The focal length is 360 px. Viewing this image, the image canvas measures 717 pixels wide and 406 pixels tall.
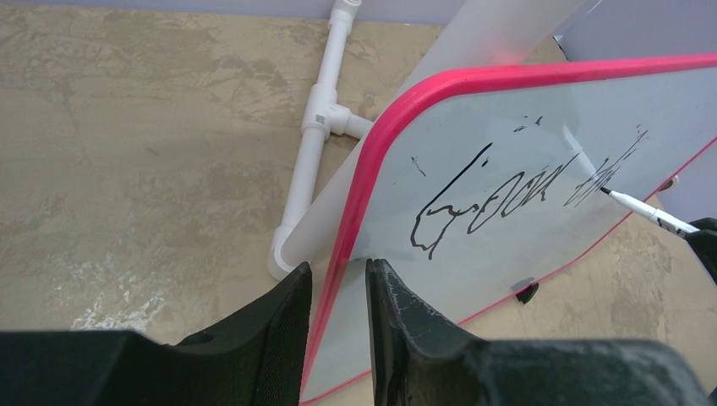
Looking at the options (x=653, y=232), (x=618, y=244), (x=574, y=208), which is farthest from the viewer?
(x=653, y=232)

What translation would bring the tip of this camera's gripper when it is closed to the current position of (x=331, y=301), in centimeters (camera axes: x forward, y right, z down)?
(1.2, -0.7, 1.8)

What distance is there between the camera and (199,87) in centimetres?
40.1

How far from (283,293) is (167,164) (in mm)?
308

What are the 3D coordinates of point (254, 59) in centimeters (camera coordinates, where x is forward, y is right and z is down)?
(44.7, -13.5, -18.2)

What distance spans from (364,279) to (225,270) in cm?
21.8

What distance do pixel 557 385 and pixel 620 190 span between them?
317 mm

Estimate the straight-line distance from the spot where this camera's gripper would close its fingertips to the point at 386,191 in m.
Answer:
0.04

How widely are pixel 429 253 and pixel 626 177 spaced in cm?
18.9

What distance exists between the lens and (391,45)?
0.56m

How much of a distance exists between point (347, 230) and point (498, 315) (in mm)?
376

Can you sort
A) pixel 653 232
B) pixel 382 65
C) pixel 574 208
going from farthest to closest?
pixel 653 232 > pixel 382 65 > pixel 574 208

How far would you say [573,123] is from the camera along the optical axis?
0.15m

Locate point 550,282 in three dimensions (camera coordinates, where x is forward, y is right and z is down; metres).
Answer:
(0.491, 0.253, 0.104)

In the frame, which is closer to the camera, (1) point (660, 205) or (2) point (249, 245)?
(2) point (249, 245)

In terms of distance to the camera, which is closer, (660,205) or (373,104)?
(373,104)

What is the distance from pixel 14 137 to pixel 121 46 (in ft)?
0.46

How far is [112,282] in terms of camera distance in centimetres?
29.6

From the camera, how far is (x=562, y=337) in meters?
0.46

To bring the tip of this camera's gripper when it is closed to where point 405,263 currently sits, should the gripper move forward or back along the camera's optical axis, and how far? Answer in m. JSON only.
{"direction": "forward", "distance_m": 0.022}

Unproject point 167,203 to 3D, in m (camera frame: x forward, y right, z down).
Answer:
(0.338, -0.184, -0.003)

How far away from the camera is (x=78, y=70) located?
1.172 ft

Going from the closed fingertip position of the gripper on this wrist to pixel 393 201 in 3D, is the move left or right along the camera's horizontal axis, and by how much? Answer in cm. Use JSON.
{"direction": "right", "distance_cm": 1.8}

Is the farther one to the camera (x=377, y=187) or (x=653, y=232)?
(x=653, y=232)

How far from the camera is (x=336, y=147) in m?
0.44

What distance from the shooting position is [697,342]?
1.841 feet

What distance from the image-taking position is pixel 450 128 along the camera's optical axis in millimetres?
108
